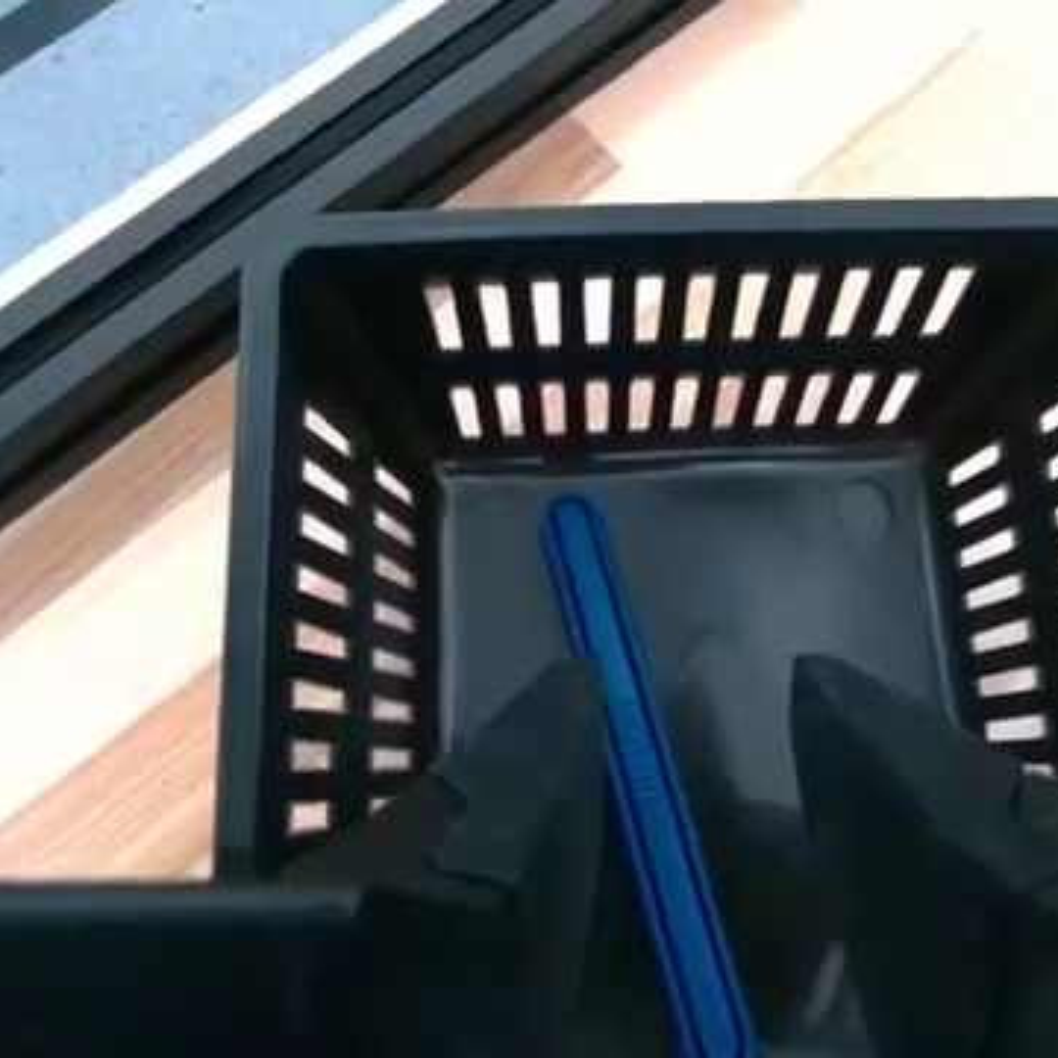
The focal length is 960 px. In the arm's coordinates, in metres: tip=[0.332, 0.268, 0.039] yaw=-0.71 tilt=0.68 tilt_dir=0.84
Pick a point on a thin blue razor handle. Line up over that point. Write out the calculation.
Thin blue razor handle: pixel (627, 706)
Where the gripper would land: (683, 740)
Offset right in the image ≈ -0.008 m
Offset up in the image ≈ 0.005 m
Image right, in the arm's axes = (cos(yaw), sin(yaw)) = (cos(-0.71), sin(-0.71)) = (0.758, -0.652)
Image up, in the arm's axes = (-sin(yaw), cos(yaw)) = (0.652, 0.758)
Move = offset right * image right + offset up * image up = -0.008 * (0.758, -0.652) + 0.005 * (0.652, 0.758) = (-0.003, 0.009) m
Goal = tip + move = (0.332, 0.268) + (-0.003, 0.009) = (0.329, 0.277) m
Length of the move = sqrt((-0.003)^2 + 0.009^2) = 0.009 m
Lined up to begin with (within 0.02 m)? 0.009 < 0.02, so yes
